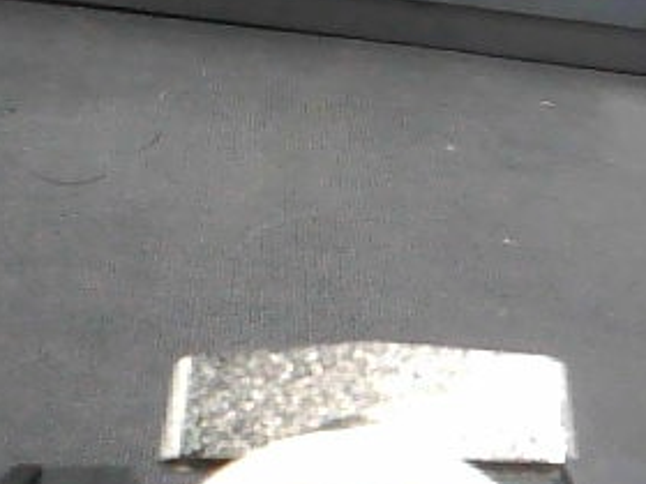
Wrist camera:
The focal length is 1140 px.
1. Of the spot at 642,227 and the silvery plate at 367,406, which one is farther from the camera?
The spot at 642,227
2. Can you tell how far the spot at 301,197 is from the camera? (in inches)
27.8 in
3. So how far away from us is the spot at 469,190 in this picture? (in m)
0.745 m
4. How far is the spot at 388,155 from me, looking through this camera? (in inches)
30.3 in
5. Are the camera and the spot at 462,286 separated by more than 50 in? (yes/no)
No
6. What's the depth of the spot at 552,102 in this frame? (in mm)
886 mm
